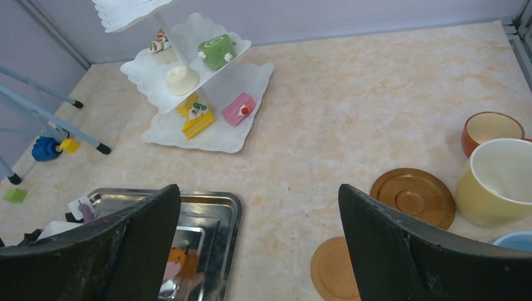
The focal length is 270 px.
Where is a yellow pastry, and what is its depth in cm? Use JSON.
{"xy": [200, 119], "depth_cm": 55.8}
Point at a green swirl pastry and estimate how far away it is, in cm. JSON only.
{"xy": [216, 53], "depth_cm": 44.0}
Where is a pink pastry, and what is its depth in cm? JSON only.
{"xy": [241, 108], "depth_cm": 54.0}
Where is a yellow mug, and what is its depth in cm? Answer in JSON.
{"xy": [490, 177], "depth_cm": 35.9}
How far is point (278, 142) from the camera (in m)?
0.514
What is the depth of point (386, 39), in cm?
59.7
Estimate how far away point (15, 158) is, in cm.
73.6
